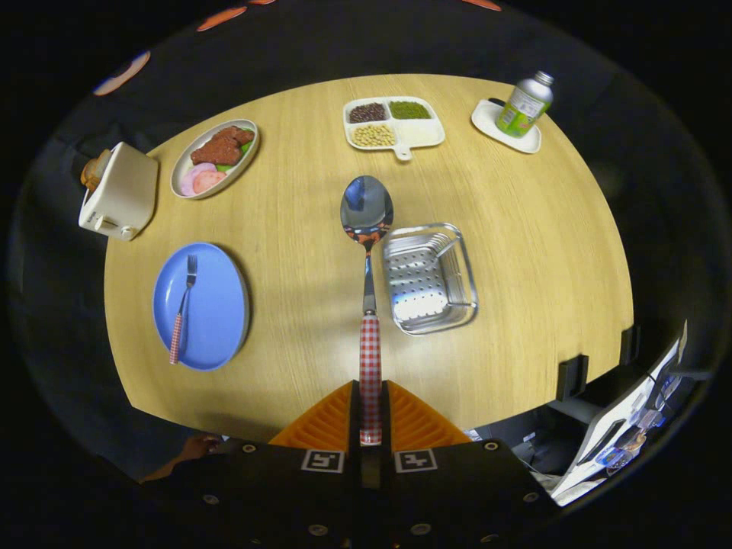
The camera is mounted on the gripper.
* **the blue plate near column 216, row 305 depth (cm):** 31.2
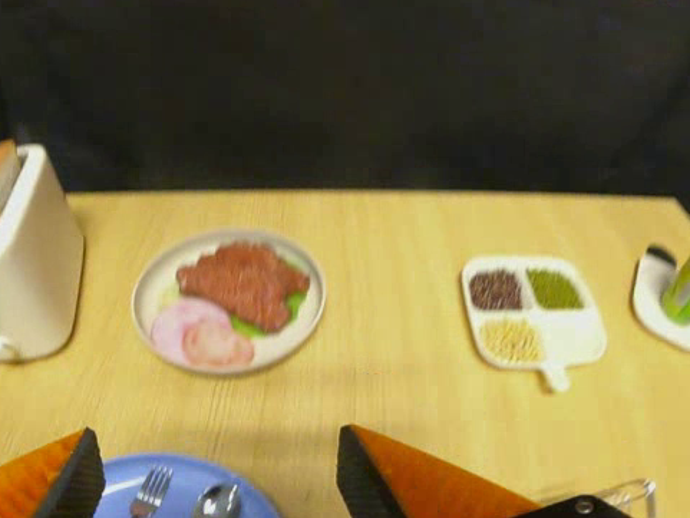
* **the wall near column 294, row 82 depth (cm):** 62.2
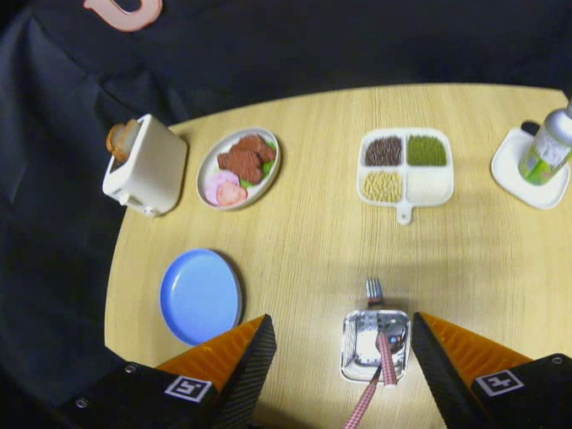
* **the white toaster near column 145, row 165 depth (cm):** 52.9
